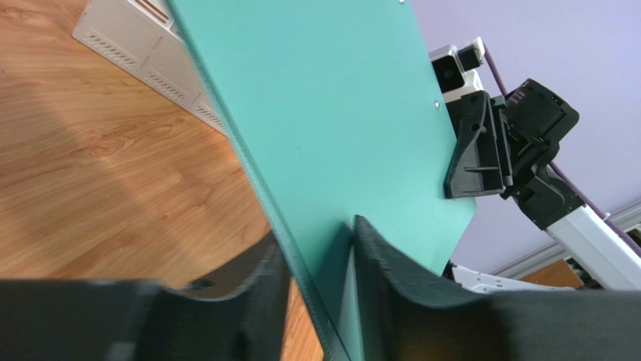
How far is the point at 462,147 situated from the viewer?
0.941 feet

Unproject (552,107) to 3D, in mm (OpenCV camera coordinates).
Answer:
(243, -82, 345)

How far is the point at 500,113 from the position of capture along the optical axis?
31.9 cm

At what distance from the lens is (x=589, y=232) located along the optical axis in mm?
392

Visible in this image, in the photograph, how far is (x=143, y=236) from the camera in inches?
12.99

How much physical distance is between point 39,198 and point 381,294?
32.7cm

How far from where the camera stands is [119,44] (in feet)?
1.415

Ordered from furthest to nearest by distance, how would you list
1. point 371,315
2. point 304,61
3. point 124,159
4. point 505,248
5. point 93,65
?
point 505,248, point 93,65, point 124,159, point 304,61, point 371,315

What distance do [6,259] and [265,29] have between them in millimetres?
271

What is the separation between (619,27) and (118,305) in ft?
2.899

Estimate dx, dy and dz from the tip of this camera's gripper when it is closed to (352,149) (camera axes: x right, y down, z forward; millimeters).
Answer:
(14, -35, 2)

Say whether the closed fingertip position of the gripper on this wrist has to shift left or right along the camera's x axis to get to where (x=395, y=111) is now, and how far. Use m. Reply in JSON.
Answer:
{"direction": "right", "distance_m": 0.043}

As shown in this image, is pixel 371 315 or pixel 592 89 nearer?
pixel 371 315

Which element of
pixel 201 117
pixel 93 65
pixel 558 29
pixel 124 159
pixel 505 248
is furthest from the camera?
pixel 505 248

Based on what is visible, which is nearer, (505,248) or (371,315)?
(371,315)

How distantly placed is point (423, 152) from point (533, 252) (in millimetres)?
702

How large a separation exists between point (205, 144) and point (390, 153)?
0.381 metres

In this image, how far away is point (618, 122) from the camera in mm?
668

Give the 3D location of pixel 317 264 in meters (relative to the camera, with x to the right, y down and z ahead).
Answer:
(-0.003, 0.029, 0.118)

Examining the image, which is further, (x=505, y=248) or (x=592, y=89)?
(x=505, y=248)

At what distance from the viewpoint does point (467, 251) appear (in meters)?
0.804

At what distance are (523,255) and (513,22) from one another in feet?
1.705

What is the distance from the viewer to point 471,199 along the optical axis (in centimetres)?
32.1

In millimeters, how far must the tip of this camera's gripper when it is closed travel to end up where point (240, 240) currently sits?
307

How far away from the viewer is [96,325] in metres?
0.031

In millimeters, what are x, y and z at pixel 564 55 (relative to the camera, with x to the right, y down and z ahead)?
(486, -259, 654)

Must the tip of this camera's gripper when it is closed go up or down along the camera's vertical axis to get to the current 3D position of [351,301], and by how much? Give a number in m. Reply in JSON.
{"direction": "down", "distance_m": 0.029}
